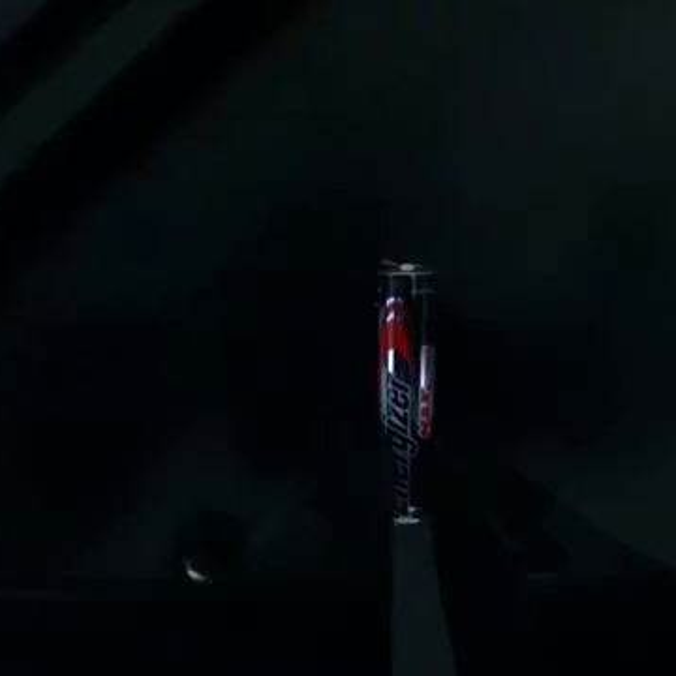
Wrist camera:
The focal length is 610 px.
what correction lines the end effector up with the red-and-black battery at (406, 406)? horizontal and vertical
(Unit: inches) Use a full sentence.
Pointing the fingers straight at the red-and-black battery at (406, 406) calls for a shift of 0.1 inches left and 0.5 inches up.

Checking: how far is the red-and-black battery at (406, 406) from my camera right now? (Unit: inches) Use a full sentence.
The z-distance from the camera to the red-and-black battery at (406, 406) is 3.8 inches.

